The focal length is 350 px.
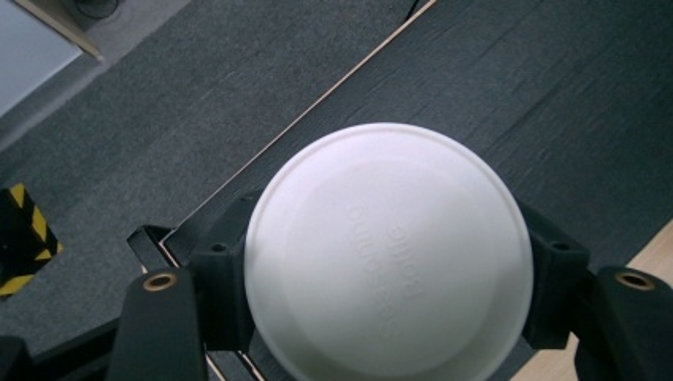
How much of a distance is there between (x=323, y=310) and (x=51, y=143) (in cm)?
175.4

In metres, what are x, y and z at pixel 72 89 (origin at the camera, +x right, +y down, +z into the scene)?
(-1.092, -0.418, 1.410)

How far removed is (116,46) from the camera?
143.8 centimetres

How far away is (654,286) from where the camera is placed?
0.07m

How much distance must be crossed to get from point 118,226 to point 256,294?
145.3 cm

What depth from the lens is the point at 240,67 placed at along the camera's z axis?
136.9 cm

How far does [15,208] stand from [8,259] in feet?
0.63

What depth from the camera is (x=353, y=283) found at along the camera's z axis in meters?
0.08

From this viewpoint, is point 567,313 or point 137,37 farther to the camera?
point 137,37

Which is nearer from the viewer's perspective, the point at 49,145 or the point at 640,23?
the point at 640,23

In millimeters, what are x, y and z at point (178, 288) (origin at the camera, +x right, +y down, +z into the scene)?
(-31, 19, 66)

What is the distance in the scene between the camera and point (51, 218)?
1.32 meters

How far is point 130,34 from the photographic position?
4.739 feet

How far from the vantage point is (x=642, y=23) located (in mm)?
276

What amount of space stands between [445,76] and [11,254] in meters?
1.68

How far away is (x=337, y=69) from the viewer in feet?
4.36

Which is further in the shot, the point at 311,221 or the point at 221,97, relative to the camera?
the point at 221,97
